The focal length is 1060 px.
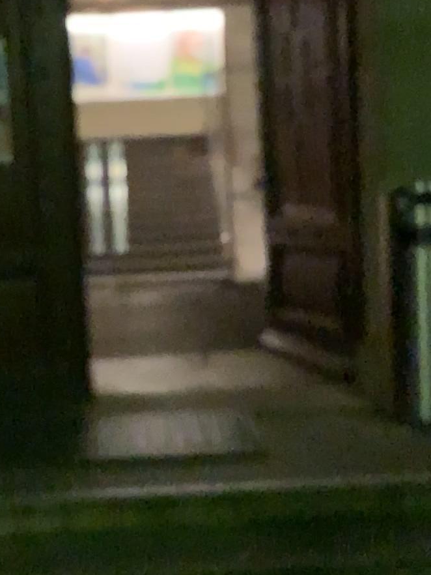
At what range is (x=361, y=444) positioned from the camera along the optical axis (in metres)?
4.42

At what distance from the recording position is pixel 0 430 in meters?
4.62

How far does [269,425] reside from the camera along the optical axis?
466cm

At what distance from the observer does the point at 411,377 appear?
4.70 m

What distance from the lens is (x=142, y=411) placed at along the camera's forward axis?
4.86 meters

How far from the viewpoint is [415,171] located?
5022 mm

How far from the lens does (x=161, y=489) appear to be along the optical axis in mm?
4032

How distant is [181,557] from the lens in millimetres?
3697
